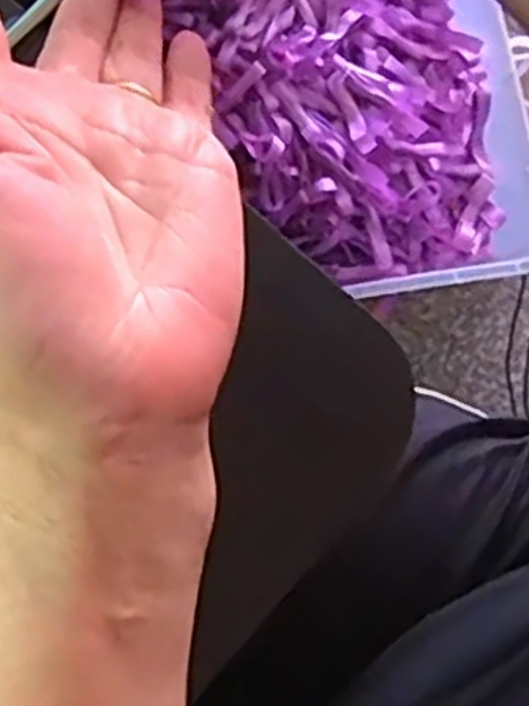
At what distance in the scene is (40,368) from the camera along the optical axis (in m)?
0.18

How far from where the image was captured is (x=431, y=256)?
65.8 cm

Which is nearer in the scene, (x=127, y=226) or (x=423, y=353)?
(x=127, y=226)

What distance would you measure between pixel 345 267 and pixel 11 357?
19.52 inches

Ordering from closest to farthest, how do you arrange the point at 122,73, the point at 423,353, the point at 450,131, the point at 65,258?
the point at 65,258, the point at 122,73, the point at 450,131, the point at 423,353

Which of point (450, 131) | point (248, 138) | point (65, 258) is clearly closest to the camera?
point (65, 258)

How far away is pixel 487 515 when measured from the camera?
0.46 meters

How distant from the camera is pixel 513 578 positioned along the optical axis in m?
0.43

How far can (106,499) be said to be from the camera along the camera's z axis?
0.644ft

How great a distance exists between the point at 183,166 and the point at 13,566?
10.1 centimetres

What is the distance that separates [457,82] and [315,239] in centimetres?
17.2

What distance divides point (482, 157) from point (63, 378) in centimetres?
56.1

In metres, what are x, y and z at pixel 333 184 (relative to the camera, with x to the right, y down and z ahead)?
(0.048, -0.118, 0.613)

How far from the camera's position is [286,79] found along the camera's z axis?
62.2 cm

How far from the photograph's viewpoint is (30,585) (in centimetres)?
19.4

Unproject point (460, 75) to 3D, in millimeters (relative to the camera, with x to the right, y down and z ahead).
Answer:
(150, -213, 669)

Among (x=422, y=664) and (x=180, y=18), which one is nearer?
(x=422, y=664)

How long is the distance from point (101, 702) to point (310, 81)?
1.670 feet

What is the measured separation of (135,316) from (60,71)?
0.262 feet

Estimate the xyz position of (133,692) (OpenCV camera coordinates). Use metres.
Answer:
(-0.030, 0.076, 0.208)

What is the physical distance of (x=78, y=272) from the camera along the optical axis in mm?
188

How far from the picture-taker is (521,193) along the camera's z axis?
0.65 meters

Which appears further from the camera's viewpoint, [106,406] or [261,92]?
[261,92]
